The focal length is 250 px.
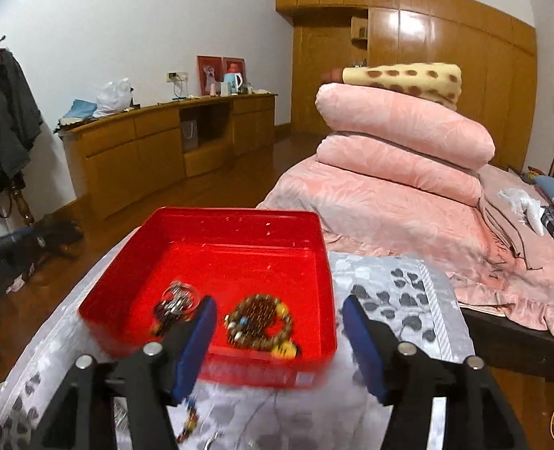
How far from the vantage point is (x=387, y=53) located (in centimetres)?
225.4

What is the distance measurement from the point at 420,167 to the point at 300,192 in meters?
0.41

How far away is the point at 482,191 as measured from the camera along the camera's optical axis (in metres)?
0.65

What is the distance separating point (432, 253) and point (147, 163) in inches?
64.48

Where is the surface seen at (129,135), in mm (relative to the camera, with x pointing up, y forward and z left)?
(570, 1293, 913)

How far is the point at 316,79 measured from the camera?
3277mm

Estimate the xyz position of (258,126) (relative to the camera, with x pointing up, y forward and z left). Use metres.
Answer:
(1.030, 2.461, 0.198)

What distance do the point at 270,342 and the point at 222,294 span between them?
0.330 feet

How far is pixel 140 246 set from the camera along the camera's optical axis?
0.30 meters

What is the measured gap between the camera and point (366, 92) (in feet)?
2.33

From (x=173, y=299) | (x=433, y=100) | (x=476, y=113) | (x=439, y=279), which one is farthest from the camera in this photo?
(x=476, y=113)

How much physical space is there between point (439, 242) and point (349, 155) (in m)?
0.42

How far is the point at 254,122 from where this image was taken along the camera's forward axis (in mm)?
2387

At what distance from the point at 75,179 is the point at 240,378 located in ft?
5.86

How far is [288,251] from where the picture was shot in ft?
1.25

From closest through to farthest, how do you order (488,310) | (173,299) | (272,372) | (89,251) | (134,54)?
(272,372) < (173,299) < (488,310) < (89,251) < (134,54)

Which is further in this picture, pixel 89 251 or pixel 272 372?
pixel 89 251

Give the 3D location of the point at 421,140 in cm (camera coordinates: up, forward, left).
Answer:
(27.4, 66.5, -45.3)

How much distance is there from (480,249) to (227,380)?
0.69m

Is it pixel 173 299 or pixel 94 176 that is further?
pixel 94 176

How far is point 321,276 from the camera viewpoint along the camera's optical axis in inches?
11.33

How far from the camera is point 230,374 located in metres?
0.18

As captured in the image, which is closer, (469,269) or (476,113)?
(469,269)
